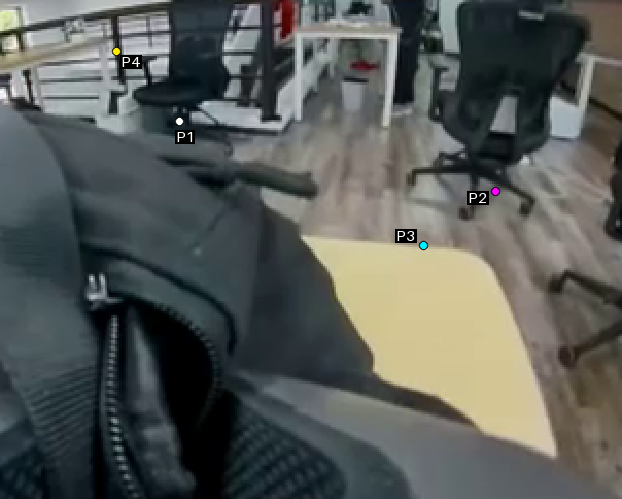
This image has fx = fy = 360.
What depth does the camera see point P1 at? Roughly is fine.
235 cm
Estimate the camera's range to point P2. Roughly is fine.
225 cm
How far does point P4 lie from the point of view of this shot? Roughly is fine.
245 cm
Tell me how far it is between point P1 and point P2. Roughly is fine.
210 cm
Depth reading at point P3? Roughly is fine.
176 cm
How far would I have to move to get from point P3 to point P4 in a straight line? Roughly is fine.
273 cm
